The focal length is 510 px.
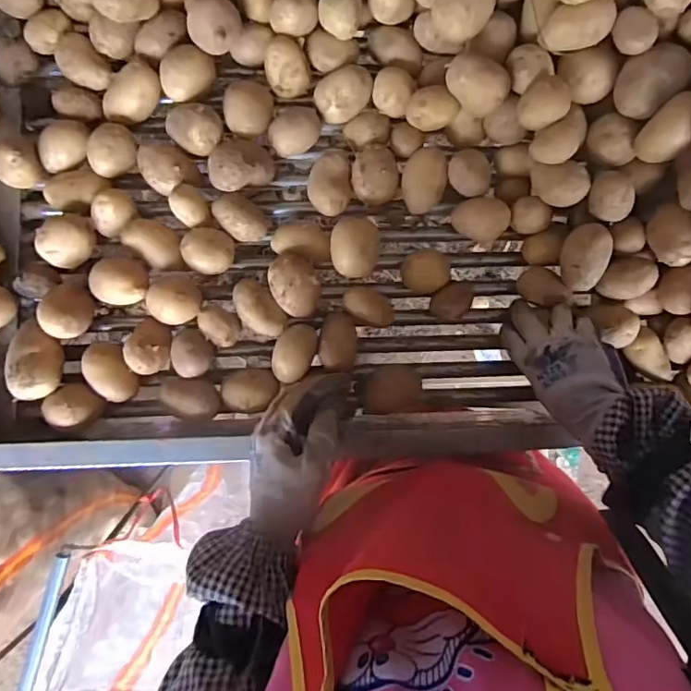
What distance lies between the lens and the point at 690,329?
0.501 meters

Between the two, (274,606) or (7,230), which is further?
(7,230)

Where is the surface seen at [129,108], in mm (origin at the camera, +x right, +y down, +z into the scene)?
(-222, -247, 524)

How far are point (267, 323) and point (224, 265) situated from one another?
0.076 meters

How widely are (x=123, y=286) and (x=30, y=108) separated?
24.2 cm

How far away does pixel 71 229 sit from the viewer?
0.513m

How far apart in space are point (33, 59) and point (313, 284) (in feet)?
1.276

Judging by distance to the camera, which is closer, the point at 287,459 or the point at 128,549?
the point at 287,459

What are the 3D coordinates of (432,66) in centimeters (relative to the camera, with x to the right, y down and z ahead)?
(9.5, -30.4, 52.9)

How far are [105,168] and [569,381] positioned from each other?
0.509 m

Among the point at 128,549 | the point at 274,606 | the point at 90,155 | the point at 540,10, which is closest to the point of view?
the point at 274,606

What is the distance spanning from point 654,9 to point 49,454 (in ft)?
2.275

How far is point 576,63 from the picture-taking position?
1.540ft

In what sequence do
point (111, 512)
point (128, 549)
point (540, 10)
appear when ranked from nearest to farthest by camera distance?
point (540, 10) < point (128, 549) < point (111, 512)

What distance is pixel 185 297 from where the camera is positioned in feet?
1.711

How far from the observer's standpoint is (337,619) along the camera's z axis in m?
0.302

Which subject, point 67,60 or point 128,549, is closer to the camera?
point 67,60

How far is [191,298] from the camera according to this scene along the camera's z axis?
20.74 inches

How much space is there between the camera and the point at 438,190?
528 mm

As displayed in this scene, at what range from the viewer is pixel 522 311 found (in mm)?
533

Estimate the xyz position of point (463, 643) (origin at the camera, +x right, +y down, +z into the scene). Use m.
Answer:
(0.064, 0.158, 0.284)

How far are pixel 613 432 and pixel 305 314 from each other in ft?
1.004

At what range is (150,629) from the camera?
831mm
